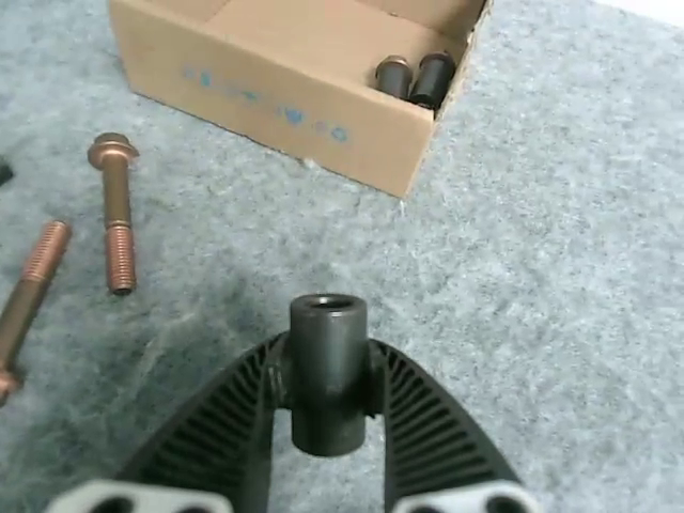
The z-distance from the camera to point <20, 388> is 16.4 cm.
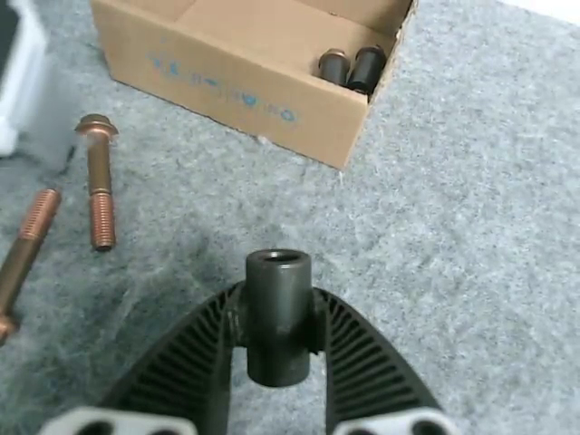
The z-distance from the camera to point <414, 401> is 7.9 cm.
